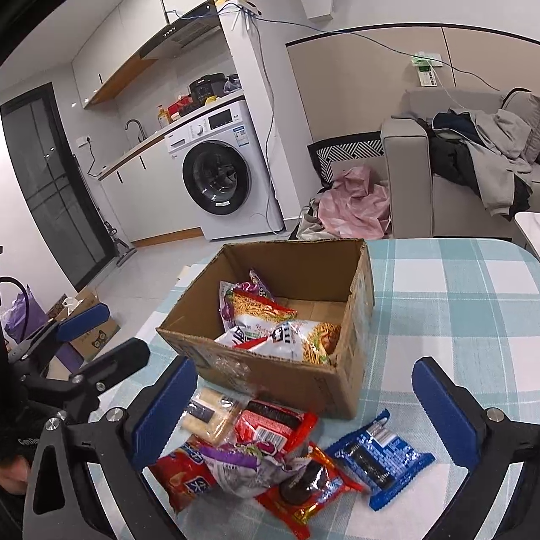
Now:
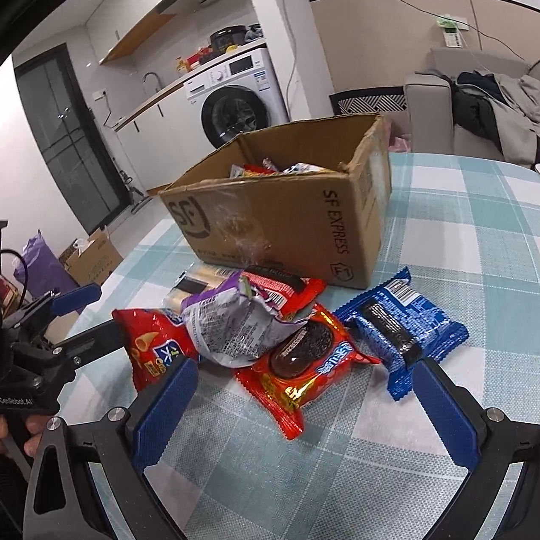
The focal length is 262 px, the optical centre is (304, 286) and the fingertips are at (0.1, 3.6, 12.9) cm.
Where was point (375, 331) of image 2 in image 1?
[359, 468]
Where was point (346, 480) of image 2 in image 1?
out of view
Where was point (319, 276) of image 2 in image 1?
[311, 410]
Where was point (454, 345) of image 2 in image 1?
[422, 468]
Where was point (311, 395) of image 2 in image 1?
[313, 513]
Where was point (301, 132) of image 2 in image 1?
[287, 252]
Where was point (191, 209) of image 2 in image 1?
[191, 351]
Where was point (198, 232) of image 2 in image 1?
[199, 364]
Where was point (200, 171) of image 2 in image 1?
[192, 296]
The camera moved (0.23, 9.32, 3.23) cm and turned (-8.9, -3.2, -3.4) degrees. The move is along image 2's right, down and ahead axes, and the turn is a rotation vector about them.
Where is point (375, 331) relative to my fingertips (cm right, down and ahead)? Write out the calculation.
In image 1: (359, 468)
Lens distortion: too large to triangulate
Depth ≈ 15.5 cm
Right of the camera = (x - centre x) × depth / focal length = (375 - 304) × 15.5 / 262 = 4.2 cm
Down from the camera = (y - centre y) × depth / focal length = (331 - 286) × 15.5 / 262 = 2.7 cm
Offset = (right, down, depth) - fingertips = (4.2, 2.7, 15.5) - (0.1, 3.6, 12.9) = (4.1, -0.9, 2.6) cm
Between the fingers? no
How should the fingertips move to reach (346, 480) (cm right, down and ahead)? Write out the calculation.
In image 1: out of view, so can't triangulate
Depth ≈ 11.7 cm
Right of the camera ≈ 2.4 cm
Down from the camera ≈ 11.0 cm
Offset = (right, down, depth) - fingertips = (2.4, 11.0, 11.7) - (0.1, 3.6, 12.9) = (2.3, 7.4, -1.2) cm
Between the fingers? no
